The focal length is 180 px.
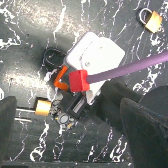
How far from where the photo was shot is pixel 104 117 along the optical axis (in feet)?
0.774

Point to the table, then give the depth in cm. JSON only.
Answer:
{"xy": [22, 74], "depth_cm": 30.4}

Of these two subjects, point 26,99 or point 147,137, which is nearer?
point 147,137

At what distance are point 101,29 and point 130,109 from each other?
248 mm

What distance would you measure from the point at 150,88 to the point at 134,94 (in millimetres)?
240

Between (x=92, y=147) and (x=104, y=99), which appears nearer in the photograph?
(x=104, y=99)

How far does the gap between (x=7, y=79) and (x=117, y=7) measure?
0.812 ft

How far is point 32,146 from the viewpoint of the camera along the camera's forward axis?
1.169 feet

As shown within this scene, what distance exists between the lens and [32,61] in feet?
1.000

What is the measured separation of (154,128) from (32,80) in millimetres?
259

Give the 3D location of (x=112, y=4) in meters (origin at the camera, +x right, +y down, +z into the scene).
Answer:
(0.054, -0.153, 0.337)

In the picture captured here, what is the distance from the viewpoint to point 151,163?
97mm

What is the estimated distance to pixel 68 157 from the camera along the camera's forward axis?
1.325 feet

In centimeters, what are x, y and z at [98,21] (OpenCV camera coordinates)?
(2.8, -11.8, 33.6)

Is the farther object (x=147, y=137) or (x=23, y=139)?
(x=23, y=139)

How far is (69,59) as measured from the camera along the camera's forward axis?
0.559 feet

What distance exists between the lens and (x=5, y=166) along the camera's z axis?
1.131 ft

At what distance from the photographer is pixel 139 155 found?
113 mm
